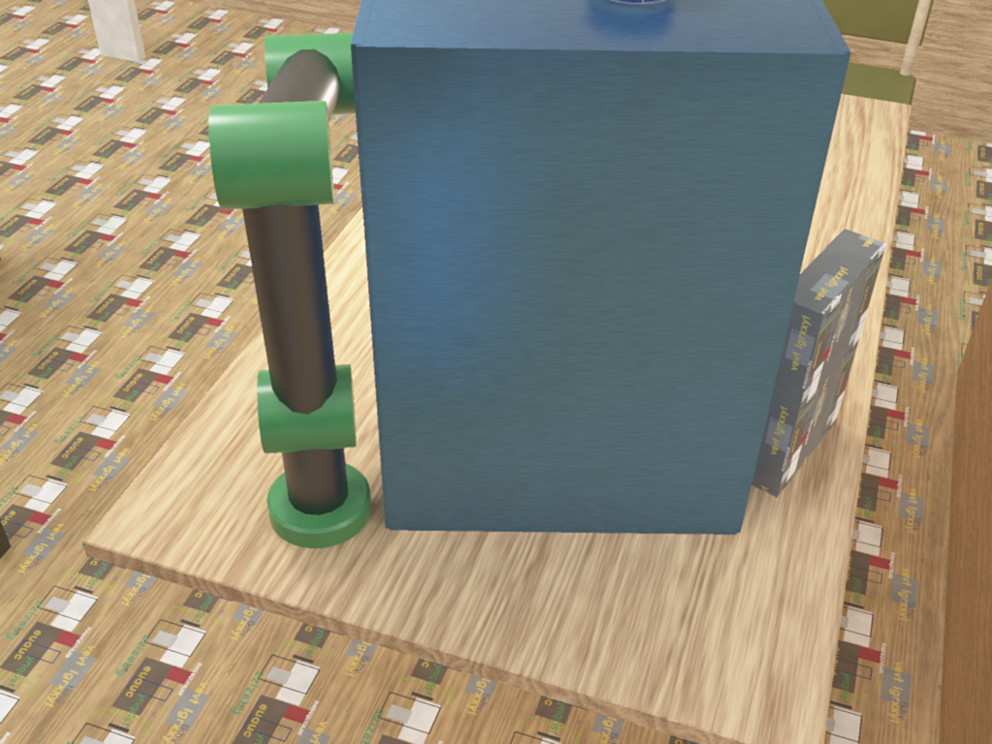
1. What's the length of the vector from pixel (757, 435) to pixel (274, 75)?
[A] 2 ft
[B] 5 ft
A
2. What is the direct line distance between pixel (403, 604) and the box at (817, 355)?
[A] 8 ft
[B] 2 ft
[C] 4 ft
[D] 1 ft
B
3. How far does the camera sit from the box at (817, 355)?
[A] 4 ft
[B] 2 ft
A
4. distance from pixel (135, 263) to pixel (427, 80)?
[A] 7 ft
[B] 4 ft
A
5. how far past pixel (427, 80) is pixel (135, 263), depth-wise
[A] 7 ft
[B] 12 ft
A
